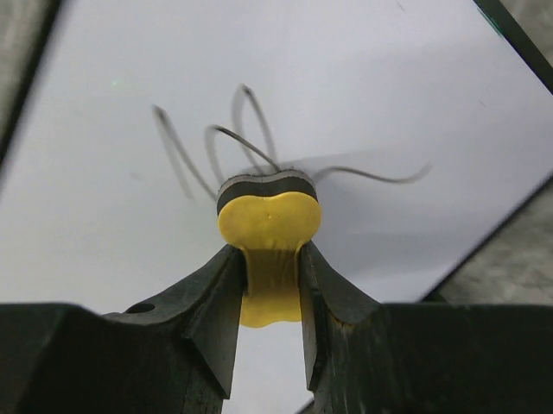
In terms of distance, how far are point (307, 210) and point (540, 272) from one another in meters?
0.16

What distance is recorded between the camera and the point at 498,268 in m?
0.20

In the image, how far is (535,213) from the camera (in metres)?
0.18

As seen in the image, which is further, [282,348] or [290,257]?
[282,348]

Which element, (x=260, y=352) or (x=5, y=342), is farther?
(x=260, y=352)

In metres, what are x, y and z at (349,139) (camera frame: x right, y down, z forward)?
(0.026, -0.026, 0.133)

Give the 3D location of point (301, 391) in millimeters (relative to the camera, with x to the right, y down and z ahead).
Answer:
(12, 123, 223)

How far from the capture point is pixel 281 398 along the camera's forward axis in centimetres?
22.3

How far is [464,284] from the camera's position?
0.673ft

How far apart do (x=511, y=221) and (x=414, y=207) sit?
0.228ft

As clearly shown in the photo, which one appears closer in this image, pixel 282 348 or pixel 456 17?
pixel 456 17

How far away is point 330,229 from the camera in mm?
157

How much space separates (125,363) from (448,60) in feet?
0.45

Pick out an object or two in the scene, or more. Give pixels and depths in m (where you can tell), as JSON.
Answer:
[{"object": "black scribbles", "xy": [242, 138]}, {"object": "little yellow bone-shaped eraser", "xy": [268, 211], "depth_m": 0.116}]

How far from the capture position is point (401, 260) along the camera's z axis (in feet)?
0.59

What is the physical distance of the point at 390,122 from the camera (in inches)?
5.26

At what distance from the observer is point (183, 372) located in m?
0.06

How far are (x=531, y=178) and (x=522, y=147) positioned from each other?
0.02 meters
